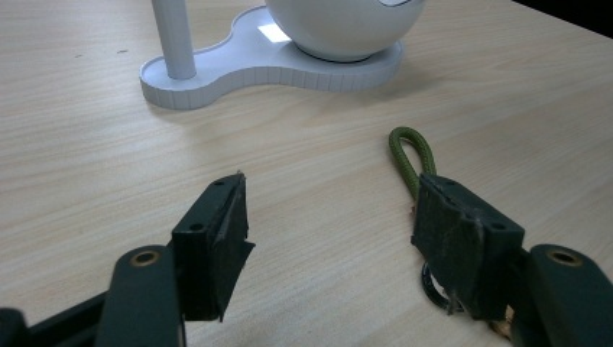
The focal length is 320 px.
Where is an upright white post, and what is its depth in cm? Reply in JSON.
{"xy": [174, 36], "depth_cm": 20.3}
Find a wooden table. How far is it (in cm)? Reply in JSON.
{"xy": [87, 145], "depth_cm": 18.3}
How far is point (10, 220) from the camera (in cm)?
14.3
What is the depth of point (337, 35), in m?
0.230
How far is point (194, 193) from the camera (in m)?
0.167
